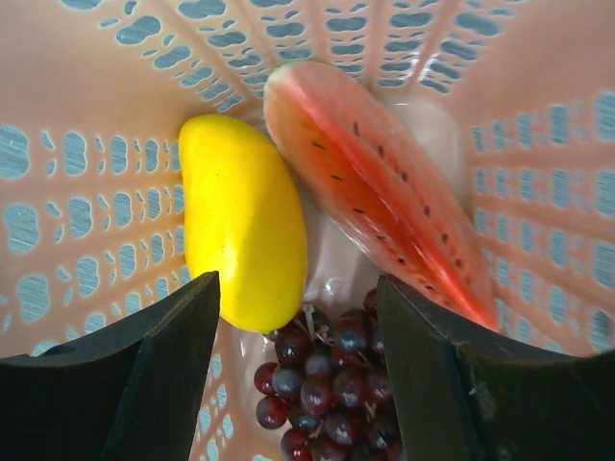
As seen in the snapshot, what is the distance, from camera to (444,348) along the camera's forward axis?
0.260ft

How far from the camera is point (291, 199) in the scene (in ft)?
0.659

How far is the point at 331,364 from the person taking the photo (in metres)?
0.204

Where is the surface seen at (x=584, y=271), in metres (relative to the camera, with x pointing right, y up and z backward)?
(0.094, -0.012, -0.124)

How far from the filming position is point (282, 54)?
0.512 feet

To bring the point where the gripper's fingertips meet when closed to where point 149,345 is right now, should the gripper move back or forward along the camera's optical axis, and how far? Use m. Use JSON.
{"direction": "back", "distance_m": 0.067}

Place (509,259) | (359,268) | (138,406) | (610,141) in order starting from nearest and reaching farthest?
1. (138,406)
2. (610,141)
3. (509,259)
4. (359,268)

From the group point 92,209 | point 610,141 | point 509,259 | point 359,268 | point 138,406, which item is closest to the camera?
point 138,406

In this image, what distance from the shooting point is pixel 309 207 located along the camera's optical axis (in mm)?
237

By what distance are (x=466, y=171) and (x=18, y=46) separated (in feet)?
0.673

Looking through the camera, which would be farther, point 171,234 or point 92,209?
point 171,234

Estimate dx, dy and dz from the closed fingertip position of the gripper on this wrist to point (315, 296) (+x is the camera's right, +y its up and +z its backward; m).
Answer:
(0.011, -0.023, -0.099)

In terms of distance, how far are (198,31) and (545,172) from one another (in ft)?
0.448

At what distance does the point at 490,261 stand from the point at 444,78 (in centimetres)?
9.5

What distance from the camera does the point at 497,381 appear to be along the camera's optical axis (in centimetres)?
5.8

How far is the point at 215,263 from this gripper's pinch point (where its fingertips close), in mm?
52

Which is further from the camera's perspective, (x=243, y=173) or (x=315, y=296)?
(x=315, y=296)

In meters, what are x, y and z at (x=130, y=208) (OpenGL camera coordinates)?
(-0.073, 0.011, -0.161)

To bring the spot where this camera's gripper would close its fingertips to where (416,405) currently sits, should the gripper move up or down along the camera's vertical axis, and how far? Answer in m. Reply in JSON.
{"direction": "down", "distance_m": 0.027}

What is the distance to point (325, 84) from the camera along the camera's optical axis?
0.514ft

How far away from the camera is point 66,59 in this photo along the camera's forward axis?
0.110 m

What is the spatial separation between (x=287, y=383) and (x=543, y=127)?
179 millimetres

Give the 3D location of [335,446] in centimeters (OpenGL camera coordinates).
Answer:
(1.7, -10.8, -19.1)

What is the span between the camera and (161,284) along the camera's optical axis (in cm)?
18.5

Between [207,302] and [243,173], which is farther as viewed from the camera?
[243,173]

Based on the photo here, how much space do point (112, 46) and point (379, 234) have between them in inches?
5.09

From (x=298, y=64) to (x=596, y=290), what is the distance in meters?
0.134
